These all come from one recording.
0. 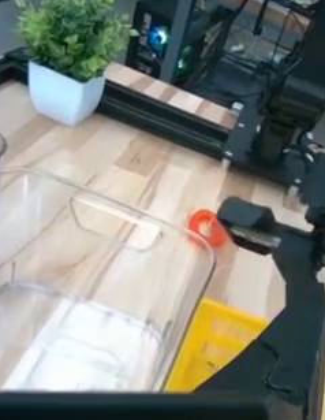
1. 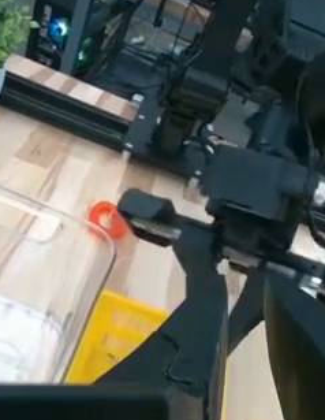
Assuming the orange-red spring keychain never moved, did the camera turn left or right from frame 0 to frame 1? right
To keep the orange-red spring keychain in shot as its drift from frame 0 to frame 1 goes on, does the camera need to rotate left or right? left
